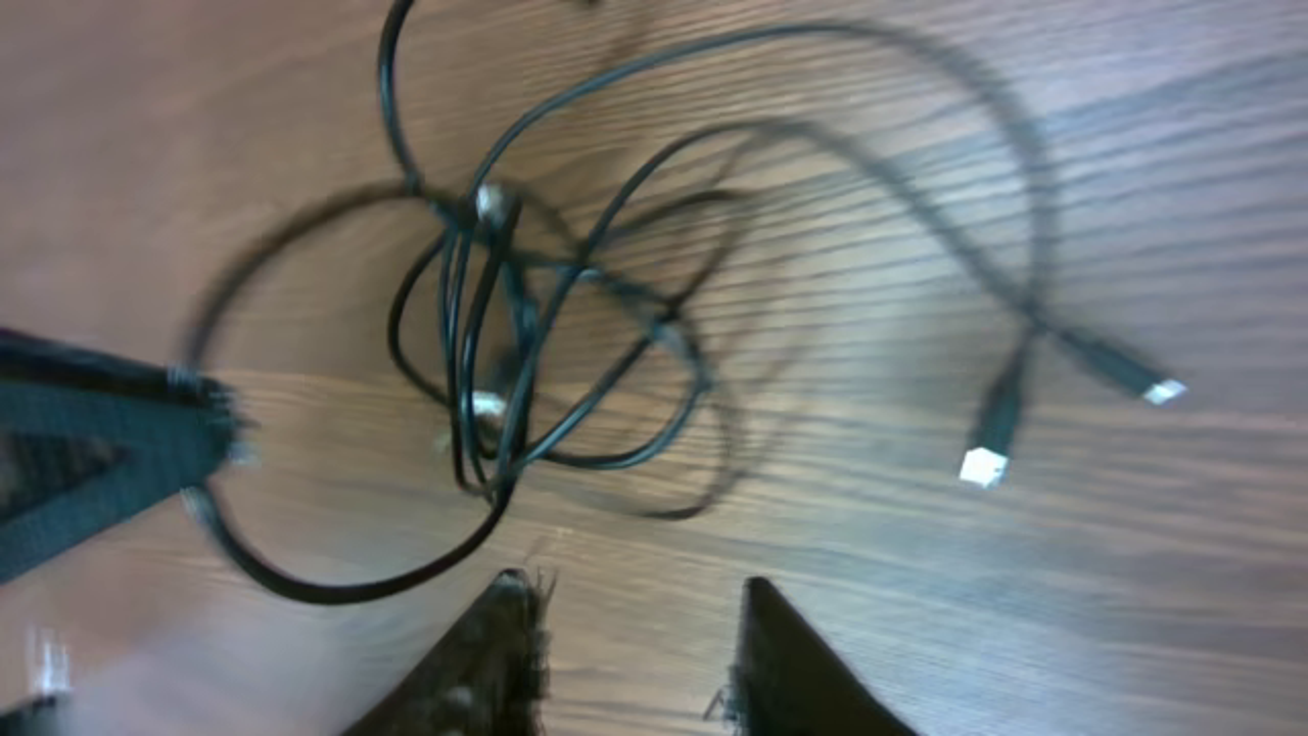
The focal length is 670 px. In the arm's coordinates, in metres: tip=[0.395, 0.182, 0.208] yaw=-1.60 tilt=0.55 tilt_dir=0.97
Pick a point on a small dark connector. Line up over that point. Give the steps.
Small dark connector: at (1106, 358)
Where the gripper would land: (879, 385)
Error right in the picture: about 0.081 m
Error up in the picture: about 0.017 m
Picture right, in the arm's axes = (cos(yaw), sin(yaw)) = (cos(-1.60), sin(-1.60)) = (-0.029, -1.000)
Picture up, in the arm's axes = (-sin(yaw), cos(yaw)) = (1.000, -0.029)
Move = error right * picture right + error up * picture up = 0.081 * (-0.029, -1.000) + 0.017 * (1.000, -0.029) = (0.015, -0.081) m
New position = tip + move = (0.395, 0.182) + (0.015, -0.081) = (0.410, 0.101) m
Length of the move = sqrt(0.015^2 + (-0.081)^2) = 0.082 m
Lined up already (within 0.02 m)? 0.082 >= 0.02, so no
